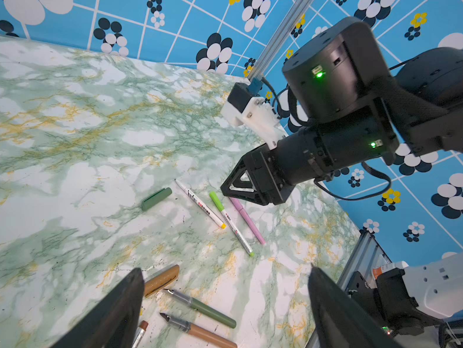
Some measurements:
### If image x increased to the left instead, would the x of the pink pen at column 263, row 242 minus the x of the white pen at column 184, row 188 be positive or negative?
Negative

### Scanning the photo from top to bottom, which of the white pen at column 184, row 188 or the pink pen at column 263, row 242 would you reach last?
The pink pen

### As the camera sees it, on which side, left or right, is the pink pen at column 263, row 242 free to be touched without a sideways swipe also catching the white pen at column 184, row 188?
Right

